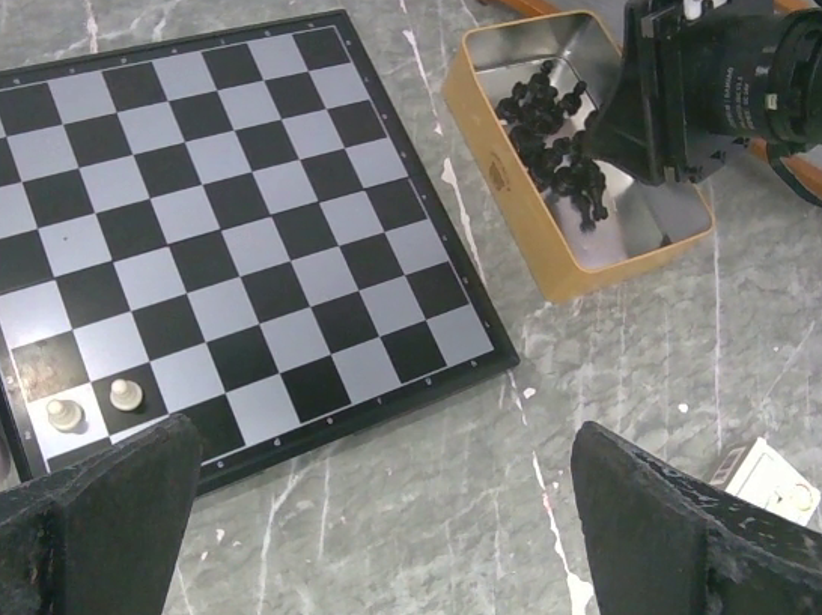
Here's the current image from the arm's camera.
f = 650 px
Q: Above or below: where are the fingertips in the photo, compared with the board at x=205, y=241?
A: below
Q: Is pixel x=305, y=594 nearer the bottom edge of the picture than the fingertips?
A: yes
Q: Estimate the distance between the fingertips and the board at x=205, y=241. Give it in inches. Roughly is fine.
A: 11 inches
